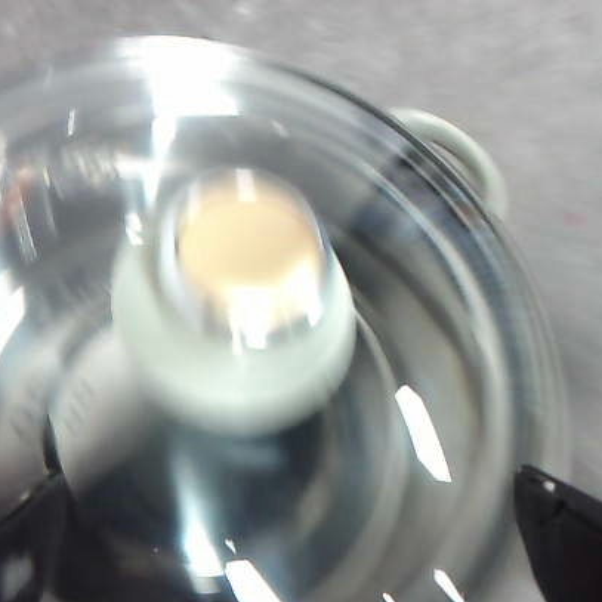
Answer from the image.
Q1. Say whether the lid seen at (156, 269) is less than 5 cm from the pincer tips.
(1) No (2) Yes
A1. (1) No

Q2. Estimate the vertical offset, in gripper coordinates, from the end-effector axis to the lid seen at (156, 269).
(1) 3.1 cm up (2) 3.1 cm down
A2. (1) 3.1 cm up

